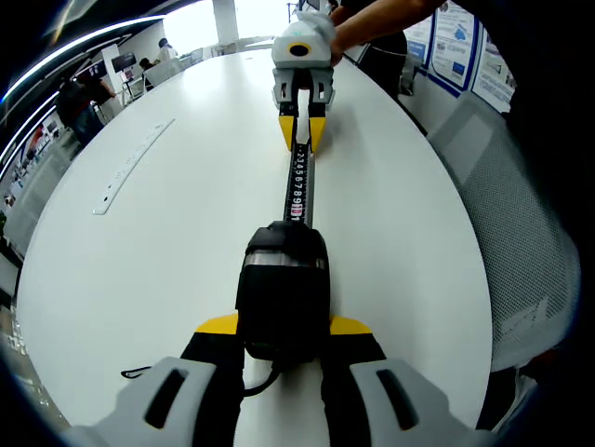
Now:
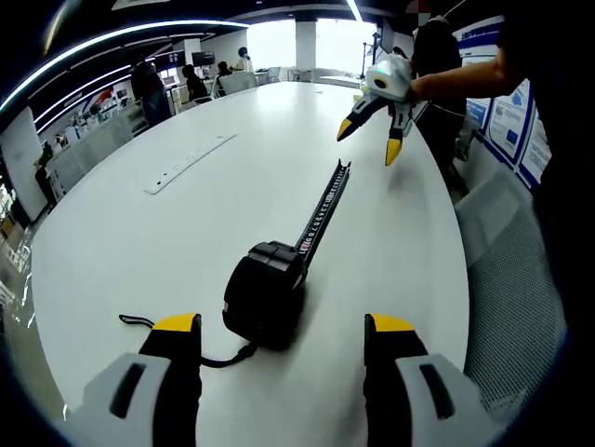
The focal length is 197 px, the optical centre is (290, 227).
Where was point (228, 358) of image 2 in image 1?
[261, 376]
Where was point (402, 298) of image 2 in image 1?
[412, 242]
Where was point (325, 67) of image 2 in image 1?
[249, 36]
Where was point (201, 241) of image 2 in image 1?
[171, 248]
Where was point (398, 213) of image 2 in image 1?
[376, 156]
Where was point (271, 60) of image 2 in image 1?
[193, 43]
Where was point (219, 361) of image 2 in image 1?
[254, 384]
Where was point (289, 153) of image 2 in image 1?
[238, 120]
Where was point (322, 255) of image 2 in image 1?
[316, 219]
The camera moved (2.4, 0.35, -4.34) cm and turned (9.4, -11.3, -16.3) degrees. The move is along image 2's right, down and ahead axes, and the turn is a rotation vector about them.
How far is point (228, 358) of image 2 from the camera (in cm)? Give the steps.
Same point in image 1: (261, 376)
Lens distortion: too large to triangulate
Depth ≈ 15.2 cm
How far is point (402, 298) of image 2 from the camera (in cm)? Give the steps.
Same point in image 1: (412, 242)
Lens distortion: too large to triangulate
Depth ≈ 19.4 cm
